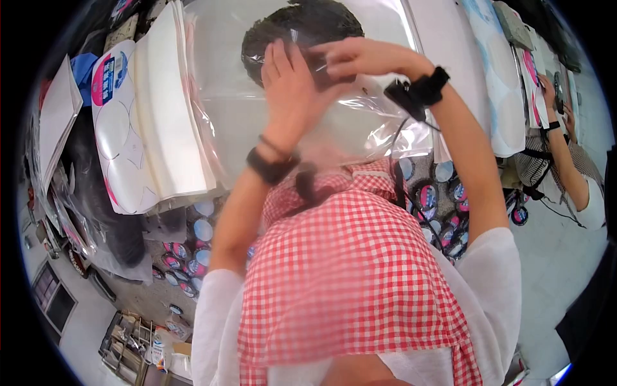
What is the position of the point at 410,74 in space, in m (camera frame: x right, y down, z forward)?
(0.109, -0.143, 0.182)

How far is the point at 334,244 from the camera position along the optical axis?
18.9 centimetres

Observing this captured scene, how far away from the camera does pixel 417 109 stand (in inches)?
9.25

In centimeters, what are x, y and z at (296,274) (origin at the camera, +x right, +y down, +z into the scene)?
(-2.0, 7.3, 17.3)

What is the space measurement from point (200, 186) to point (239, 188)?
18.4 centimetres

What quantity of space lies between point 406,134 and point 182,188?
48.4 centimetres

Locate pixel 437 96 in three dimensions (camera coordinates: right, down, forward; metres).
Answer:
(0.143, -0.119, 0.183)

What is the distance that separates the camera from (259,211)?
0.900 feet

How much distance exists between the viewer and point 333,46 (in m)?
0.213

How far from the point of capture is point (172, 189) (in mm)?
365

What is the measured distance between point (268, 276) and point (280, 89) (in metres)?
0.238

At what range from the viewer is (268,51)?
0.764 ft

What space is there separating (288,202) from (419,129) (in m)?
0.283

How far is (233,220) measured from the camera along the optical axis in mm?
260

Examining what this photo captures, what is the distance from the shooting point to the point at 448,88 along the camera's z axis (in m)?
0.172

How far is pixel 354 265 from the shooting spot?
16.4 cm

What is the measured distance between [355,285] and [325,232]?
6.6cm
